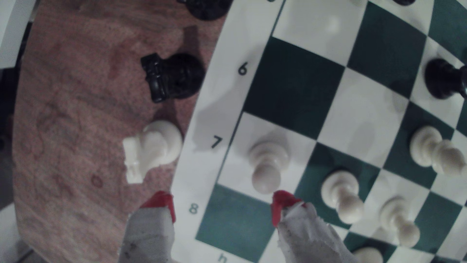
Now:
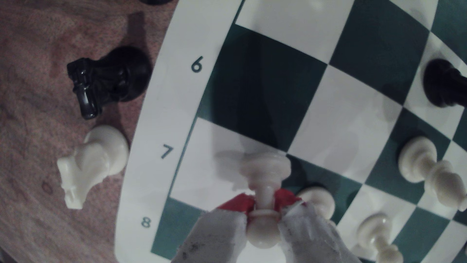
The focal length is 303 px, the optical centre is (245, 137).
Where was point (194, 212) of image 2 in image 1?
[238, 198]
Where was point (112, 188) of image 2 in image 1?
[164, 178]
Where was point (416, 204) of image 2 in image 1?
[429, 189]
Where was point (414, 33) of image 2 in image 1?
[414, 38]
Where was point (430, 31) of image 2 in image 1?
[427, 35]
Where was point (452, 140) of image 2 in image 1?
[455, 129]
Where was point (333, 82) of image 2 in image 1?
[351, 81]
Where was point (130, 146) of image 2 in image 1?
[183, 138]
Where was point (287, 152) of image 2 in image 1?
[316, 140]
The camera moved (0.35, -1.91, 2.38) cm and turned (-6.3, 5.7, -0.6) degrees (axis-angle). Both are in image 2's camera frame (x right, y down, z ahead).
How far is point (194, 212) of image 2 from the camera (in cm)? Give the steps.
Same point in image 1: (238, 198)
Lens distortion: small
Corrected for the turn = (238, 198) rotated by (6.3, -5.7, 0.6) degrees = (208, 164)
Shift in y = 164 - 212 = -48 px
Pixels from centre = 164 - 137 = 27 px
Depth = (focal length * move down - pixels from centre * move ahead) / shift = (303 * (-1.91) - 27 * 2.38) / (-48) = (-578.73 - 64.26) / (-48) = -642.99 / (-48) = 13.4 cm
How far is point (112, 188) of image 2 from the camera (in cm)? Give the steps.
Same point in image 1: (164, 178)
Lens distortion: too large to triangulate
Estimated depth: about 12.3 cm
